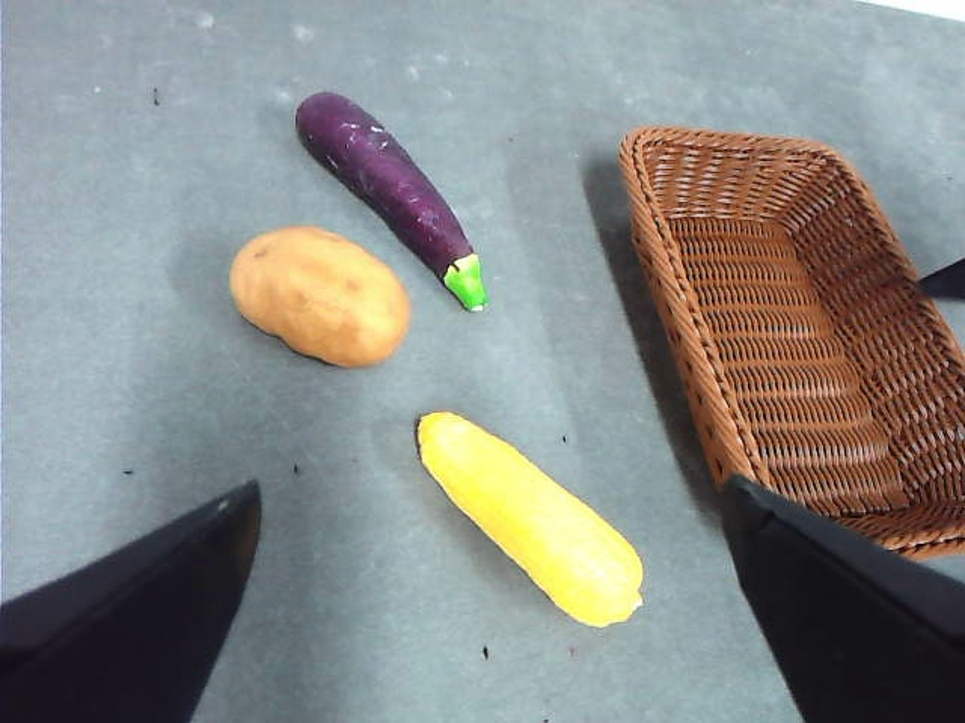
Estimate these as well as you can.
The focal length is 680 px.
Turning the camera which way, left or right, would fail to move the potato @ column 309, row 286 toward the centre of the frame?
(A) right (B) left
Answer:
A
If the gripper slid straight sideways into the purple eggplant @ column 343, row 136, which side of the purple eggplant @ column 343, row 136, as the camera sees it, would take the hit, right or left?
(A) right (B) left
Answer:
A
Reading the picture as a north-up map, is the purple eggplant @ column 343, row 136 further north than the potato @ column 309, row 286?
(A) no (B) yes
Answer:
B
